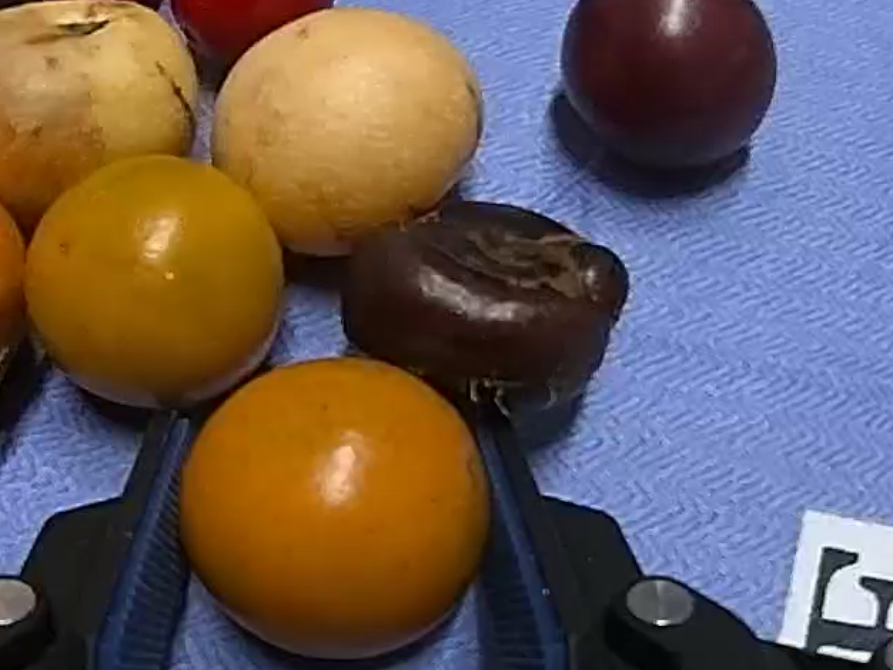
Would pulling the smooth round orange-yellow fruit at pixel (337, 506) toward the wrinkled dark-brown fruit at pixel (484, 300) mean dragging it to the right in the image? yes
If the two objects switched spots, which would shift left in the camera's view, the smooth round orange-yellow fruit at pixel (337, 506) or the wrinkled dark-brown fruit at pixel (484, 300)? the wrinkled dark-brown fruit
